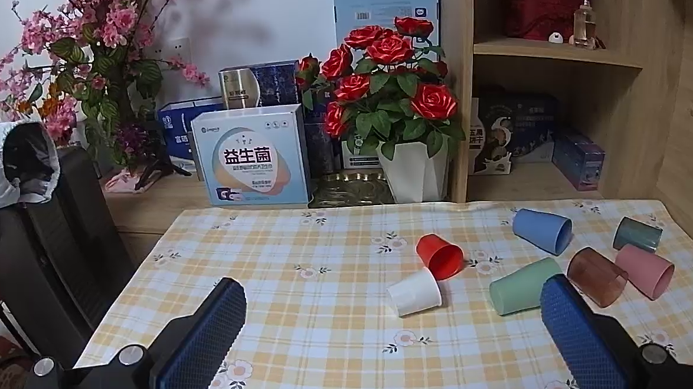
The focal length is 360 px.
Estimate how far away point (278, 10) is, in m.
0.908
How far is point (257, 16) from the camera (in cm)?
91.3
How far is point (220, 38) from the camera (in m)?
0.935
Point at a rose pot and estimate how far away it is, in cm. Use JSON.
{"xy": [414, 174], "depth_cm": 73.4}
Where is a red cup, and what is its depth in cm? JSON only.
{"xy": [443, 257], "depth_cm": 58.7}
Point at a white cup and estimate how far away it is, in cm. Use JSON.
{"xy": [414, 294], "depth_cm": 48.2}
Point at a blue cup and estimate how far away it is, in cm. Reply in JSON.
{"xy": [548, 230], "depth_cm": 59.0}
